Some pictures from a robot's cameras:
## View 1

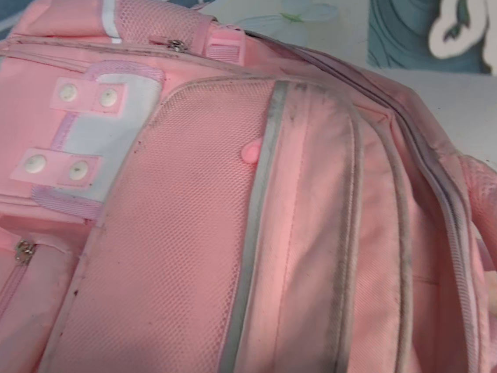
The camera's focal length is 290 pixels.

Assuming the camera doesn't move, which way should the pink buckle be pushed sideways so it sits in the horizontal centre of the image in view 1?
right
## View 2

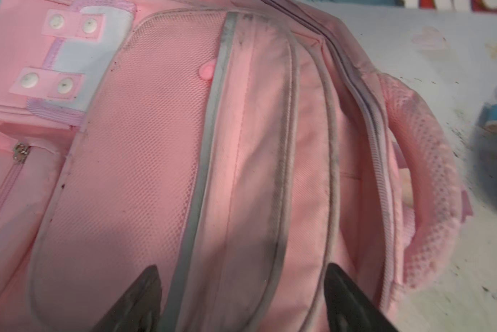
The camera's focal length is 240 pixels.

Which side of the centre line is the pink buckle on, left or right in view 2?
left
